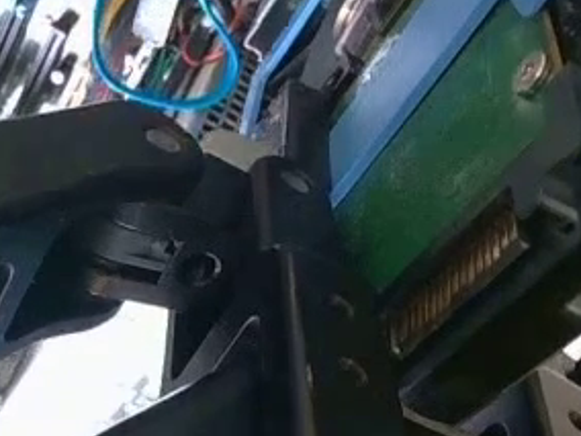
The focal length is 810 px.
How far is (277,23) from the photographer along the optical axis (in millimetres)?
234

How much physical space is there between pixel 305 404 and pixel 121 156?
0.042 metres

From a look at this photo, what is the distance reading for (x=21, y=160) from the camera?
0.299 ft

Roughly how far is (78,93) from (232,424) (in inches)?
14.20

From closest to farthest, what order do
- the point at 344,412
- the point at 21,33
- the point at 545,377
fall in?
the point at 344,412
the point at 545,377
the point at 21,33

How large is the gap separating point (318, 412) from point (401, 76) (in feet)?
0.208

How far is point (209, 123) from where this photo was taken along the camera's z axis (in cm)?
29.5

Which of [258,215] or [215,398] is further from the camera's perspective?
[258,215]

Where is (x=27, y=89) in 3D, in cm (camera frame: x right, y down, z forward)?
(-13.6, -6.7, 42.5)

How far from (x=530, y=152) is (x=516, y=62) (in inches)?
0.62

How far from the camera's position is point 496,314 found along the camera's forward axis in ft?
0.310

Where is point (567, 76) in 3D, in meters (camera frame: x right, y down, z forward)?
(0.031, -0.016, 0.089)

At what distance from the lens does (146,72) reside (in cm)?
35.5

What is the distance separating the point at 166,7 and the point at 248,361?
96 millimetres

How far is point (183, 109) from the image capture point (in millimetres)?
292

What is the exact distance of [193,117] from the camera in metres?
0.296

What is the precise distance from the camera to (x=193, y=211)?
0.108 metres

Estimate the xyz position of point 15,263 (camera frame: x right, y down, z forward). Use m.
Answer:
(-0.032, 0.005, 0.096)

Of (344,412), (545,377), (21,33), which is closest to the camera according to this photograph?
(344,412)

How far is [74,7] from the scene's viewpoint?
1.283 feet

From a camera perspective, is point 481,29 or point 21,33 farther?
point 21,33

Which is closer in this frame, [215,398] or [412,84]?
[215,398]

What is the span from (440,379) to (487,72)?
0.133ft
